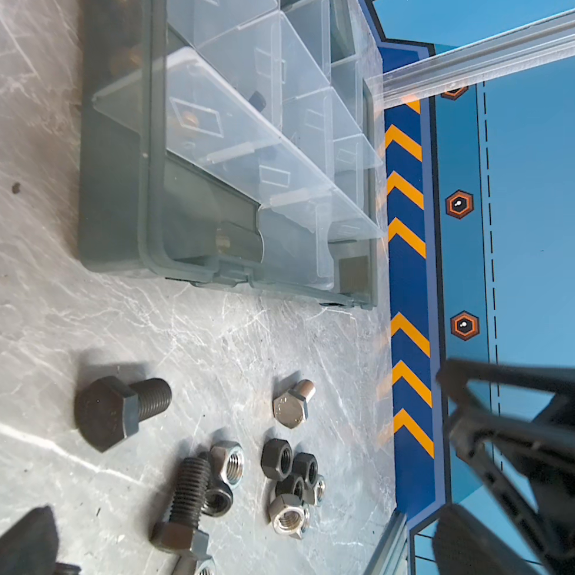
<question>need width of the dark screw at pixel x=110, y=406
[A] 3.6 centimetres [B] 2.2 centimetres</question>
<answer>[B] 2.2 centimetres</answer>
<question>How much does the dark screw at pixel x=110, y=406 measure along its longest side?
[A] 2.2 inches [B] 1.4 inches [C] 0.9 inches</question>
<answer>[B] 1.4 inches</answer>
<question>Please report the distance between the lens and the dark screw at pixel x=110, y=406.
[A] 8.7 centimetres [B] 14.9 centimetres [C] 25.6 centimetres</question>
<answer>[B] 14.9 centimetres</answer>
